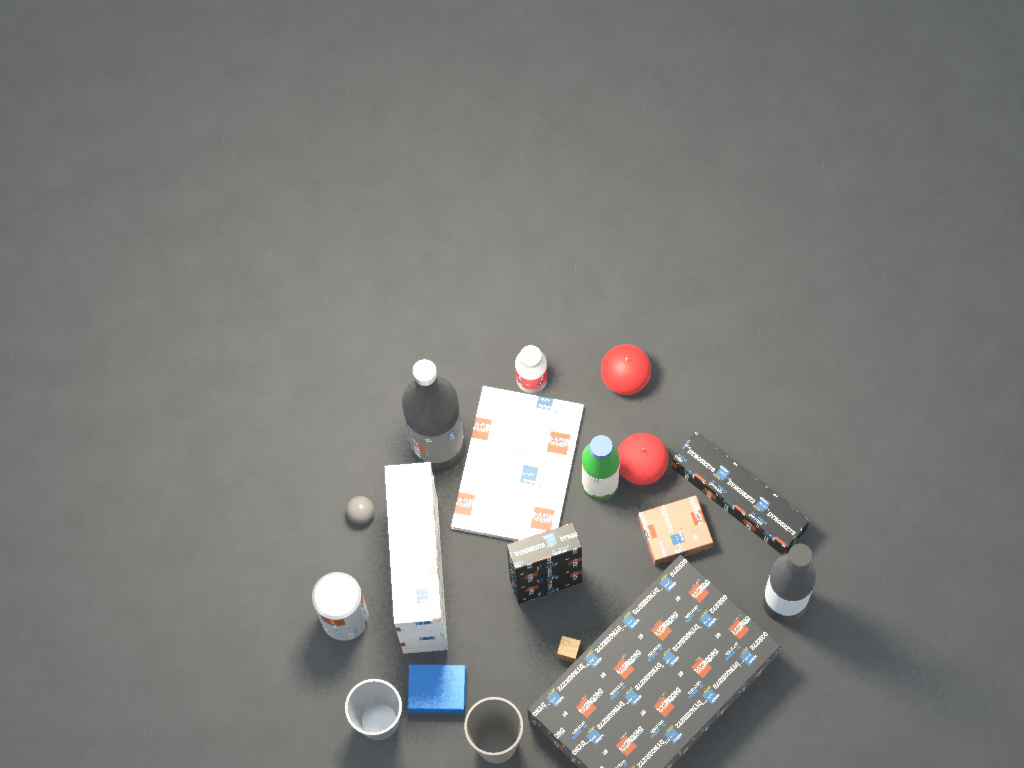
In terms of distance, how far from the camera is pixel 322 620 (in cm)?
292.6

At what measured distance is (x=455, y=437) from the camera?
299.2cm

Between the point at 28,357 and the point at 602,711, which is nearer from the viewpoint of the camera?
the point at 602,711

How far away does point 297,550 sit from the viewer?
304.8cm

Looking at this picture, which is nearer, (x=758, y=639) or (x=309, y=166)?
(x=758, y=639)

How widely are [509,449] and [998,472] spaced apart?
27.26 inches

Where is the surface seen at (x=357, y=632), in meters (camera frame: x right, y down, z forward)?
(-0.213, 0.342, 2.979)

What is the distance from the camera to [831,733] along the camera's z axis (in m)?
2.93

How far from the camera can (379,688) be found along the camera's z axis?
2911mm

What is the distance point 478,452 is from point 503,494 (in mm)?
72

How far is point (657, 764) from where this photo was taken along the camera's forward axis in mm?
2867

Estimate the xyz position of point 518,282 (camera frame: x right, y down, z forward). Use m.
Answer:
(0.010, -0.149, 3.186)

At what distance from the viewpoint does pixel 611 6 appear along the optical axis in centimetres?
334.8

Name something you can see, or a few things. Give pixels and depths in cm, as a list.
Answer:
- bottle (531, 369): 305.3 cm

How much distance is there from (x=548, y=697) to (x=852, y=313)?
0.73m

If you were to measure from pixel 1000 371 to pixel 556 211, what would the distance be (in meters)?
0.69

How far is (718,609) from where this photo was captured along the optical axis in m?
2.94
